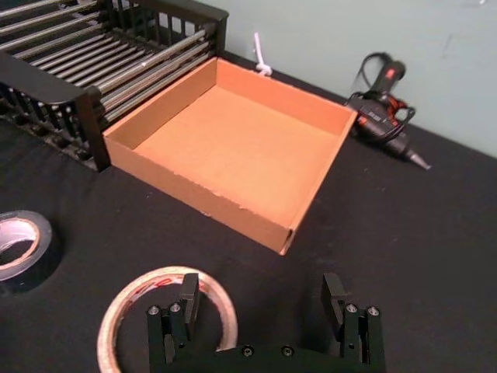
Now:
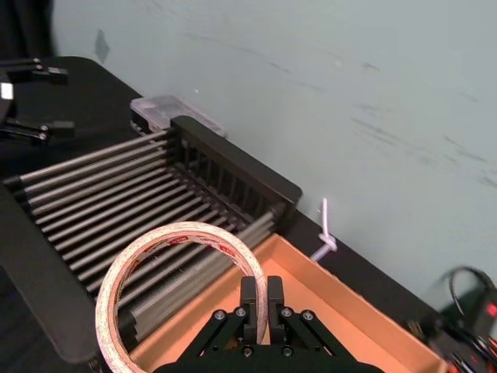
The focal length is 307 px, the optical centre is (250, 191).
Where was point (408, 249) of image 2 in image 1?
[329, 55]
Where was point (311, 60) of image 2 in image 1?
out of view
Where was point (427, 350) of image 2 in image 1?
[343, 109]
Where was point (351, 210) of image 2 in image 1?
[278, 36]
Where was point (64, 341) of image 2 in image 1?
[43, 96]
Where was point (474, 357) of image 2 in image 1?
[378, 107]
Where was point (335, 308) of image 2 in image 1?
[274, 108]
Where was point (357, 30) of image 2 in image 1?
out of view
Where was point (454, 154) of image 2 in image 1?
out of view
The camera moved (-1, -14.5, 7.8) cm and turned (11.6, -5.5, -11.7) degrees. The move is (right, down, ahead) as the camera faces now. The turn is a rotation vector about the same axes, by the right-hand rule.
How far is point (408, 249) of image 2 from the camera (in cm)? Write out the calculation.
Same point in image 1: (329, 55)
Lens distortion: small
Corrected for the turn = (329, 55) rotated by (-11.6, 5.5, 11.7) degrees = (375, 141)
Shift in y = 141 - 249 = -108 px
Pixels from centre = 141 - 191 = -50 px
Depth = (focal length * move down - pixels from centre * move ahead) / shift = (307 * (-14.5) - (-50) * 7.8) / (-108) = (-4451.5 - (-390)) / (-108) = -4061.5 / (-108) = 37.6 cm
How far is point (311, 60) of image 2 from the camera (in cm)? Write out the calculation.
Same point in image 1: out of view, so can't triangulate
Depth: about 37.4 cm
